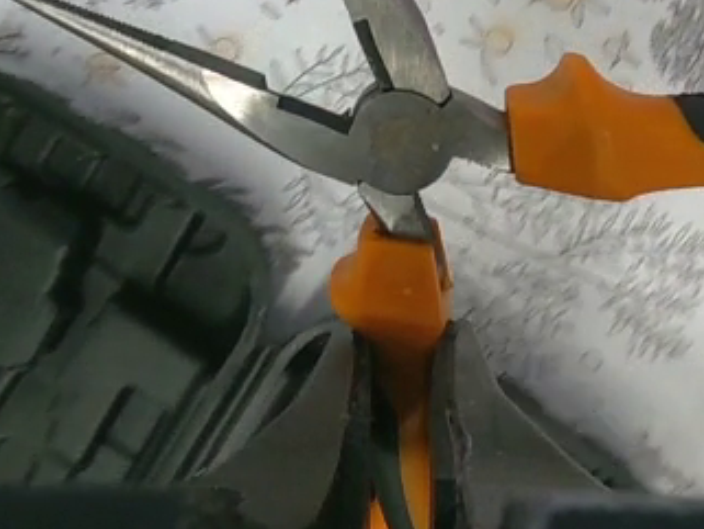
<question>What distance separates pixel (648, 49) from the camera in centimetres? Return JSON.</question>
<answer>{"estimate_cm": 26.0}</answer>
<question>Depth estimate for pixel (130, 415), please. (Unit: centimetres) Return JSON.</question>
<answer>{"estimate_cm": 27.9}</answer>
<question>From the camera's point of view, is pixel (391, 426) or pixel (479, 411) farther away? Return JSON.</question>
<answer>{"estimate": "pixel (391, 426)"}</answer>
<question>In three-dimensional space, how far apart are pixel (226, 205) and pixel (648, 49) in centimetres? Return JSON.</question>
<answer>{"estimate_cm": 13.9}</answer>
